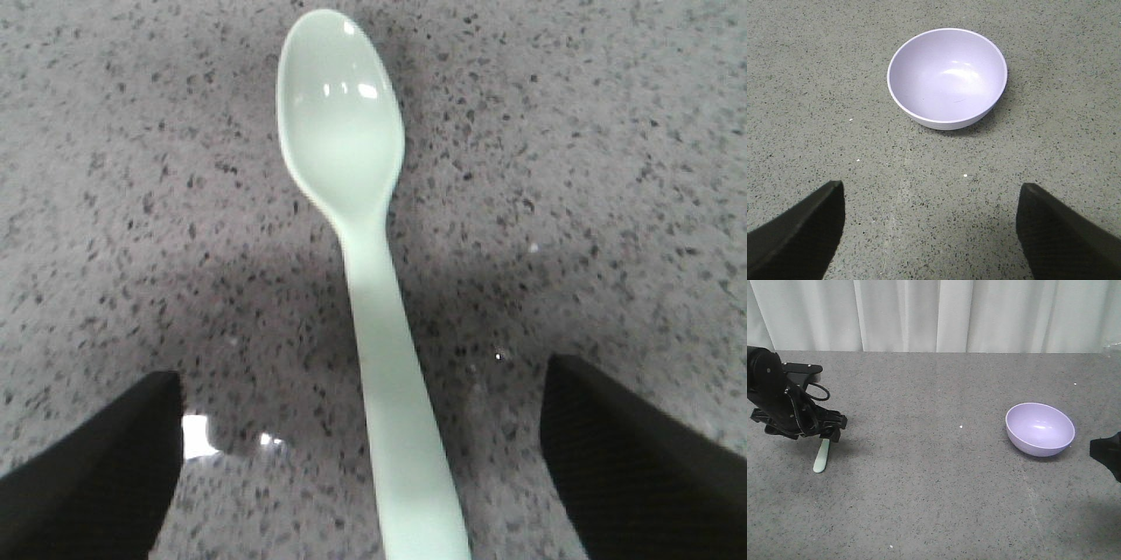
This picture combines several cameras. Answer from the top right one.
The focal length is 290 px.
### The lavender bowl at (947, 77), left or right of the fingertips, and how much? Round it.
right by 2cm

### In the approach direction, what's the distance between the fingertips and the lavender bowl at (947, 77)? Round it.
approximately 27cm

